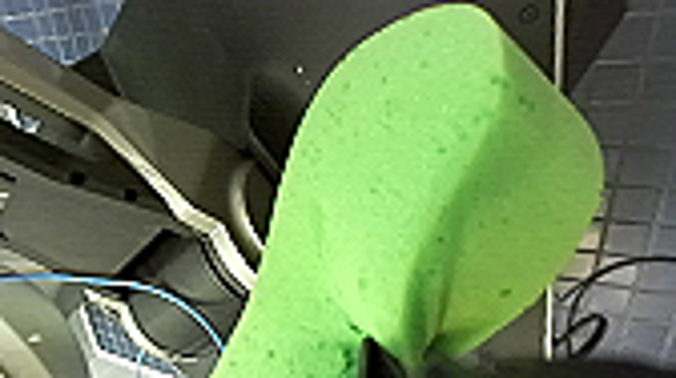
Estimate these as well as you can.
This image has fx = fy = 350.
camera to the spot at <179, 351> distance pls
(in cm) 29.1
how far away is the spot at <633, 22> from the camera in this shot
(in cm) 40.2
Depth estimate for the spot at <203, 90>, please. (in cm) 34.6
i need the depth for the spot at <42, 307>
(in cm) 55.0
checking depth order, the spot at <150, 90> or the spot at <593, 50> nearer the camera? spot at <593, 50>
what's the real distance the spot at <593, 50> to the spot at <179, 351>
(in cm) 39.7
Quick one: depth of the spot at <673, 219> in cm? 45.1
